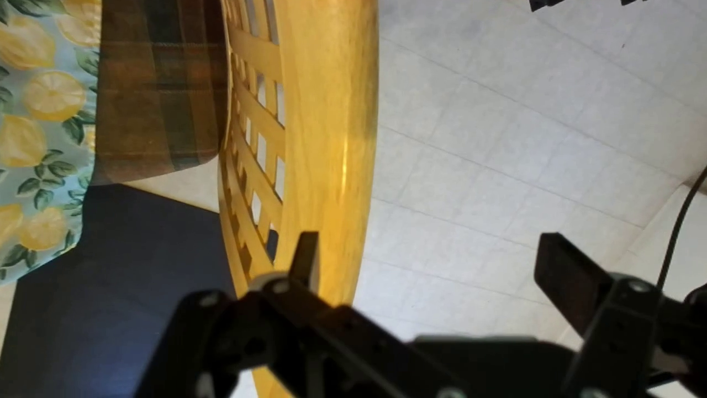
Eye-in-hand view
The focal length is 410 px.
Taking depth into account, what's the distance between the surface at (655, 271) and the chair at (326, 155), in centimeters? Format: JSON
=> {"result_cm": 199}
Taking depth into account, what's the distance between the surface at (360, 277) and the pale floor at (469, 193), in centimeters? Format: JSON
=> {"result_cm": 49}
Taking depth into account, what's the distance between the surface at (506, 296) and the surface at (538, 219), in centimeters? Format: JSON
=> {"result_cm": 36}
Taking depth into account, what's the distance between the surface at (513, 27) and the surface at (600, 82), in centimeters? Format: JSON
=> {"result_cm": 37}
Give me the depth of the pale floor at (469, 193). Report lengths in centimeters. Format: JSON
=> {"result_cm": 141}
